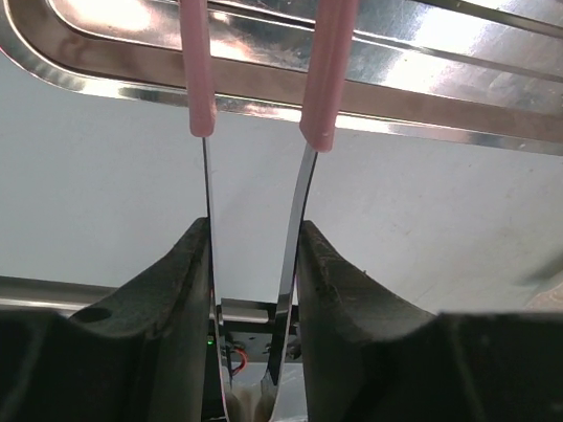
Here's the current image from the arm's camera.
Input: lateral offset of the grey metal tray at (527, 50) from the gripper fingers?
A: 12.7 centimetres to the left B: 12.7 centimetres to the right
Output: B
Input: Forward distance along the gripper's pointing direction, fingertips to the grey metal tray?
A: 4.6 centimetres B: 9.6 centimetres
Output: B
